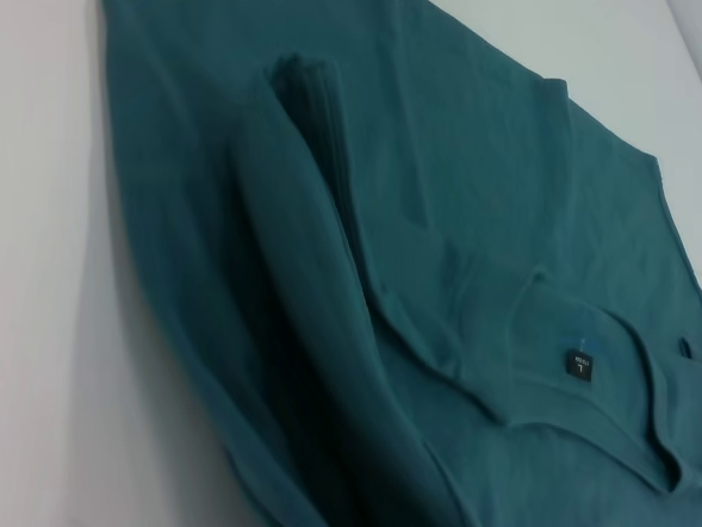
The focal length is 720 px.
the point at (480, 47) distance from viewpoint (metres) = 0.49
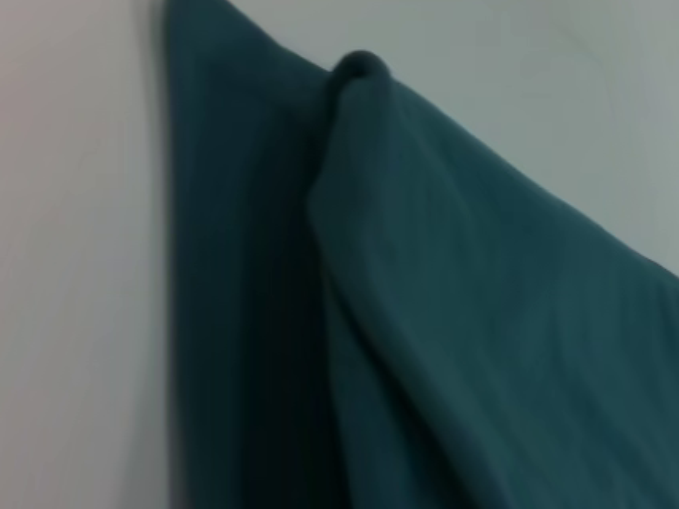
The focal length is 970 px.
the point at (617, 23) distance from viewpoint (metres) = 0.51
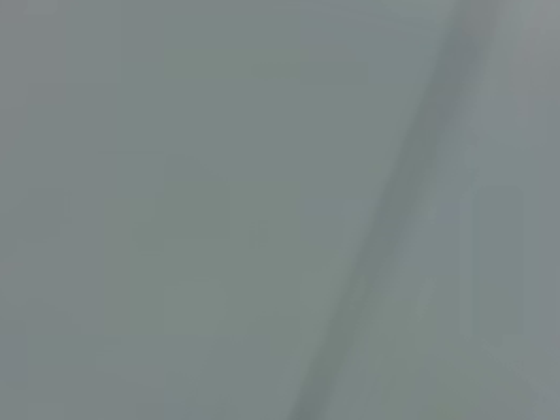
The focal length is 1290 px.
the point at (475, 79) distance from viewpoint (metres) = 0.92
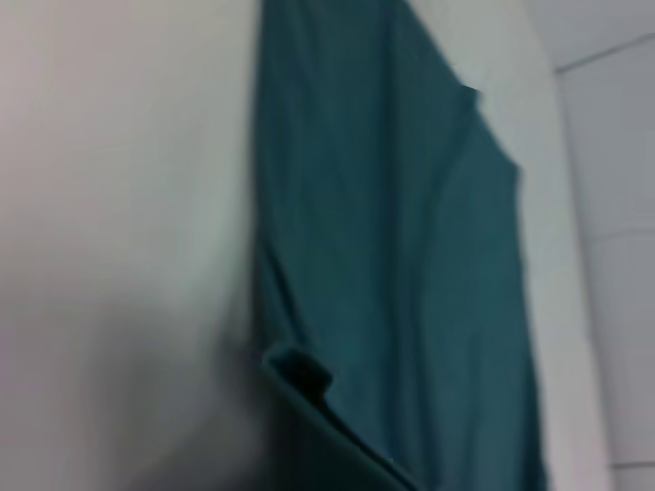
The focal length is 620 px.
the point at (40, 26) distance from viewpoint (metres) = 0.26
